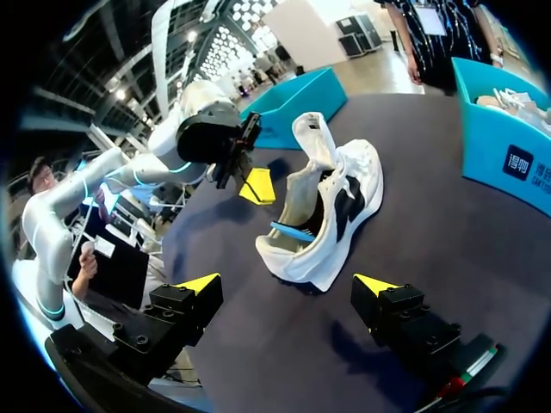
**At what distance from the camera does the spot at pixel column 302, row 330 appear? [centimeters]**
23.0

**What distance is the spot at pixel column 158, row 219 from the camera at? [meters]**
4.266

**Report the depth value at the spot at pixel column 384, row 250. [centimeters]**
23.3

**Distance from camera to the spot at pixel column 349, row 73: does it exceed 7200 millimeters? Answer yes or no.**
no

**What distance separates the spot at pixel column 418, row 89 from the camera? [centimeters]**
153.7

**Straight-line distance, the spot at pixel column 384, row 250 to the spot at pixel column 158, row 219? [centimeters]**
558.0

